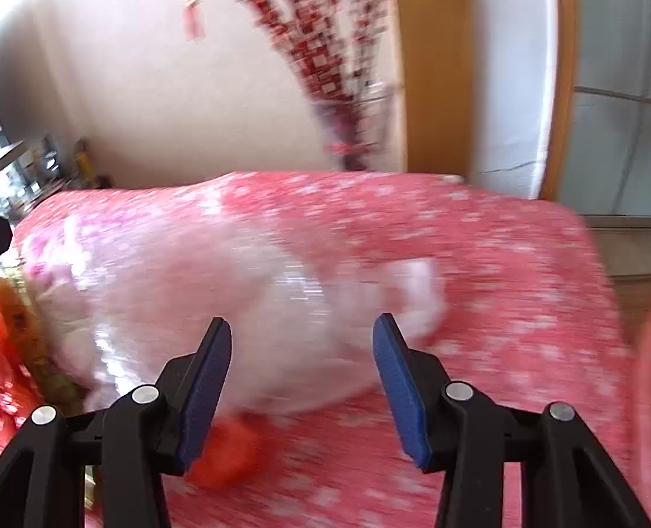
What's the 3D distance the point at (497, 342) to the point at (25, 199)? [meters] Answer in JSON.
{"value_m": 1.333}

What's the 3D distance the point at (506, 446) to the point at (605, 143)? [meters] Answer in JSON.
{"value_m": 1.372}

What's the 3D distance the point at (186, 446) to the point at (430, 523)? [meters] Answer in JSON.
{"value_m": 0.132}

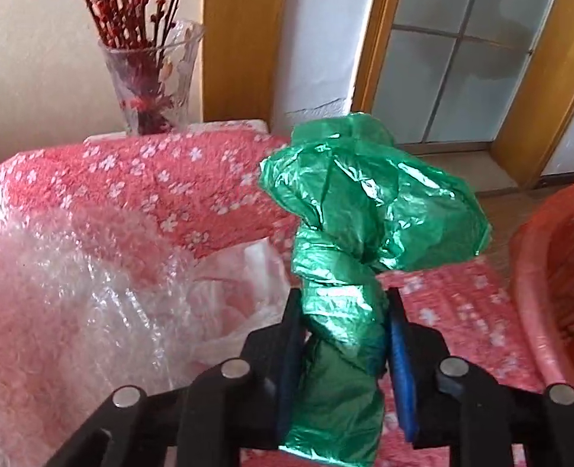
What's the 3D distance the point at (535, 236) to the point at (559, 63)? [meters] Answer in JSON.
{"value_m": 1.385}

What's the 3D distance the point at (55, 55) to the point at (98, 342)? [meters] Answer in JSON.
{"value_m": 0.725}

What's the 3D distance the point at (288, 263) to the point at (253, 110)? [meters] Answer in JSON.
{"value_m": 0.665}

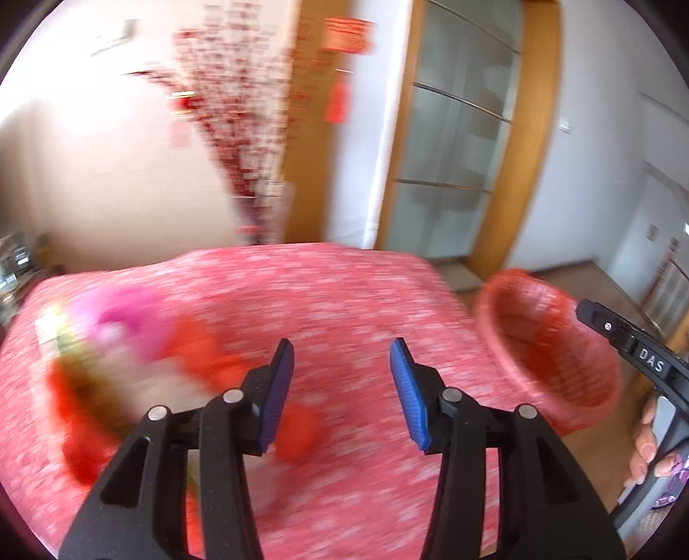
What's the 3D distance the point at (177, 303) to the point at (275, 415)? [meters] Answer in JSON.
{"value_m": 0.254}

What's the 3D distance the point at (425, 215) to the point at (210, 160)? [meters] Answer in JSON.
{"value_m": 1.181}

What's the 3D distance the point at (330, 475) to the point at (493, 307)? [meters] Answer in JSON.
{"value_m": 0.286}

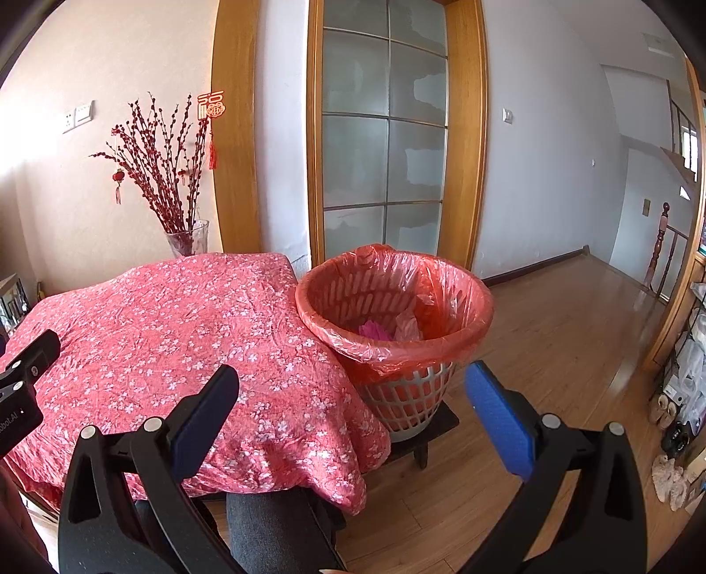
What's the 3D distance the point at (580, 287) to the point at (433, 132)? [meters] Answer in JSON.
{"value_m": 1.948}

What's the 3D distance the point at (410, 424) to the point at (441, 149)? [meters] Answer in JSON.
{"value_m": 1.638}

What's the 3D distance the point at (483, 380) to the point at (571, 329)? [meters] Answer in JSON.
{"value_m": 1.931}

